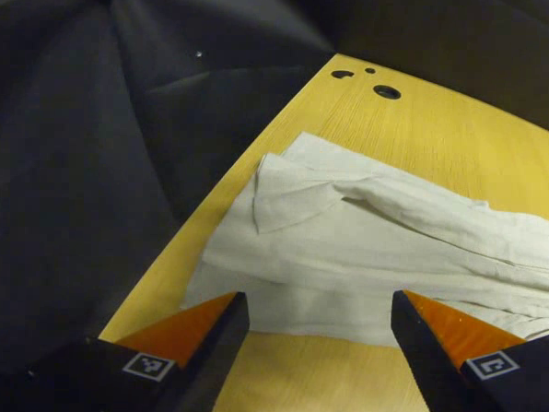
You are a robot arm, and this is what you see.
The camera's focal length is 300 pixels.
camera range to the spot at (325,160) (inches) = 13.4
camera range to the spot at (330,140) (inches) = 14.8
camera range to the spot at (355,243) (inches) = 10.3
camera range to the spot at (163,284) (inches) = 8.8
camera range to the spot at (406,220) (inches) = 10.5
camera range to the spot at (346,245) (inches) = 10.2
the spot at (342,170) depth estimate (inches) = 13.0
